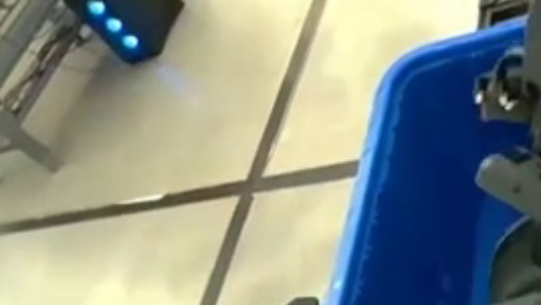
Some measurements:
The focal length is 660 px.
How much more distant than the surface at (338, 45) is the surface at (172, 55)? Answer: 0.89m
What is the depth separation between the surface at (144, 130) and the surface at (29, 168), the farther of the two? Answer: 0.51m
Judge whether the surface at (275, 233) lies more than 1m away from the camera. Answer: yes
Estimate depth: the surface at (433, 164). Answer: 0.60m
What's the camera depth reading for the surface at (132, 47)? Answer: 3.79m
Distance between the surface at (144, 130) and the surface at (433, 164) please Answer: 2.82m
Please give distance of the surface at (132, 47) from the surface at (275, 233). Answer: 1.89m
